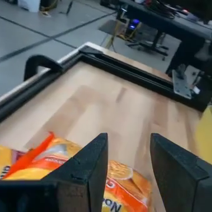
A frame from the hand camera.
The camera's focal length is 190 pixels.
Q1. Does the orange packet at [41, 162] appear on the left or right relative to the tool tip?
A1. left

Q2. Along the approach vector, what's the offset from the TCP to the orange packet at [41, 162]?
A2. ~5.5 cm

